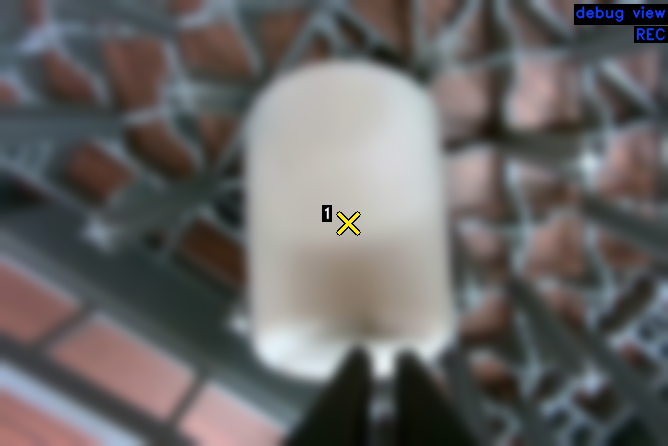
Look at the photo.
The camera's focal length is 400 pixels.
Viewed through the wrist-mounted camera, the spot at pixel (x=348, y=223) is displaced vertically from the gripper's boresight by 2.4 cm up.
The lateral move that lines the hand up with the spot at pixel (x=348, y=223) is 0.9 cm left.
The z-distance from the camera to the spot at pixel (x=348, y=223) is 10.9 cm.
